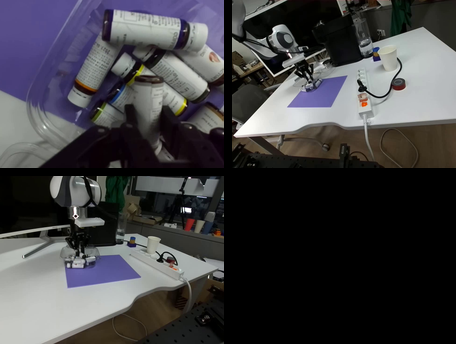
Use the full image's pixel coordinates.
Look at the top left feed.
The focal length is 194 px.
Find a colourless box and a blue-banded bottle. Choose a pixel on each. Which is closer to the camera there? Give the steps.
Colourless box: at (33, 113), depth ≈ 20.7 cm
Blue-banded bottle: at (152, 30), depth ≈ 14.1 cm
Comparison: 14.1 < 20.7
Answer: blue-banded bottle
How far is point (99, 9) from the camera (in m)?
0.183
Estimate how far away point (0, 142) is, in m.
0.216
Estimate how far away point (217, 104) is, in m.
0.203
